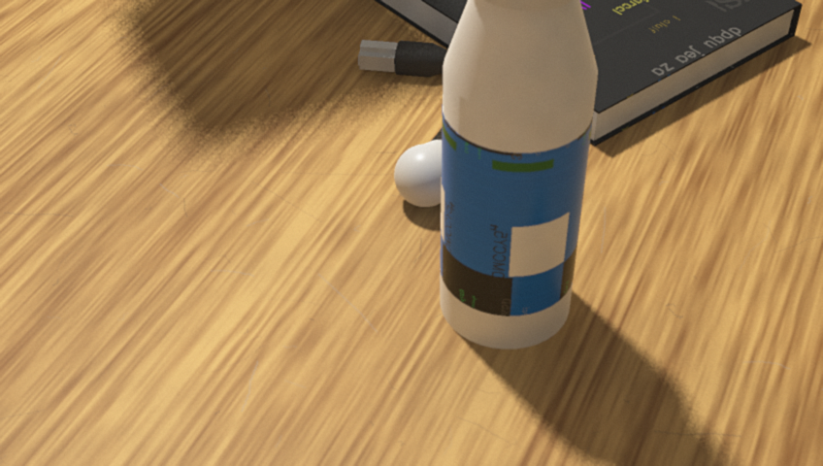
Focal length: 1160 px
What's the distance from my viewpoint to the plug located at (403, 57) (cm)? Answer: 46.8 cm.
For this image, determine the depth of the bulb located at (420, 173). Use cm. Answer: 40.0 cm.
How far into the scene is the spot at (461, 8), counting from the camera (cm)? Answer: 48.4 cm.
Need the farther of the spot at (552, 80) and the spot at (10, 183) from the camera. Answer: The spot at (10, 183).
Give me the range from the camera to the spot at (604, 15). Use cm. Answer: 47.9 cm.
What's the 3D distance the plug located at (403, 57) to the bulb located at (420, 173) (cm)? Answer: 8.5 cm.
What's the depth of the spot at (551, 36) in this frame (cm)? Answer: 29.6 cm.
